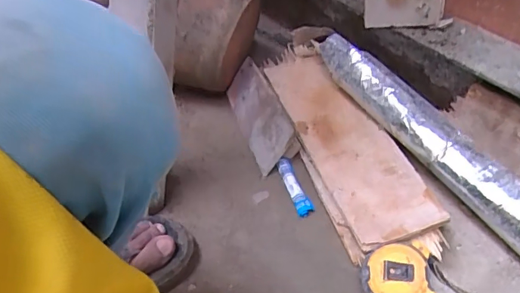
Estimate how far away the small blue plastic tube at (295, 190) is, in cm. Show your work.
Edges: (279, 159), (308, 215)
True size ≈ 8.8 cm
Apparent size = √((308 − 279)² + (215 − 159)²) = 63 px
Focal length ≈ 460 px
Depth = focal length × true size / apparent size = 460 × 8.8 / 63 = 64.3 cm
